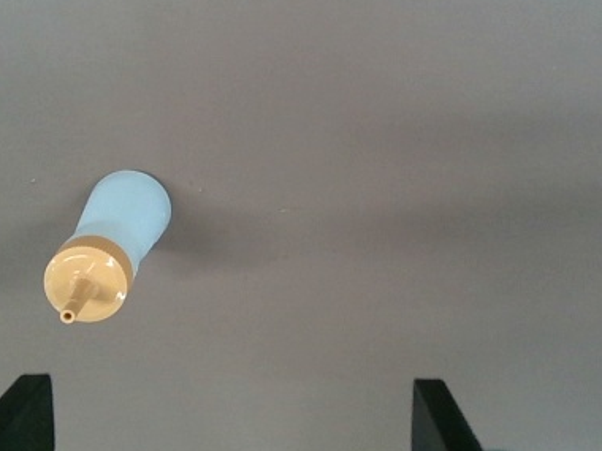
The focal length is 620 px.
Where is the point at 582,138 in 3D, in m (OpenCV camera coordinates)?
(0.249, -0.078, 0.546)

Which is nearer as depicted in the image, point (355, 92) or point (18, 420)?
point (18, 420)

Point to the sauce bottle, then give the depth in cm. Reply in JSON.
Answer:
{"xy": [108, 249], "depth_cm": 38.5}

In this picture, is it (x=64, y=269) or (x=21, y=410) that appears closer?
(x=21, y=410)

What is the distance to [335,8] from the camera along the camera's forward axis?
1.608 feet

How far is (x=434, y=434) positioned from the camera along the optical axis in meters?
0.131

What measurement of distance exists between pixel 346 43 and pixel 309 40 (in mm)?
31

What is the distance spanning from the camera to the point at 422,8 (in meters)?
0.496

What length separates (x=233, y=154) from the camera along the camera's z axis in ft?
1.726

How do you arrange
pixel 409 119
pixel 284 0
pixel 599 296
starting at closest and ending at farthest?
pixel 284 0 → pixel 409 119 → pixel 599 296

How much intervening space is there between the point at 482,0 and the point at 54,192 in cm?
39.8

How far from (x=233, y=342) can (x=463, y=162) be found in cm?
26.9

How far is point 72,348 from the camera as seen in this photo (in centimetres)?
57.8

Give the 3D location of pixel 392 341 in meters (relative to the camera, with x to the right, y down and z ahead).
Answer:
(0.086, 0.109, 0.601)

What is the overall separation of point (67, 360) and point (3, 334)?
0.205 feet

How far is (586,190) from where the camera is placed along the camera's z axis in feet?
1.848

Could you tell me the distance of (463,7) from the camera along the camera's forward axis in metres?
0.498

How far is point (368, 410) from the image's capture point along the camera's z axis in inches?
24.67
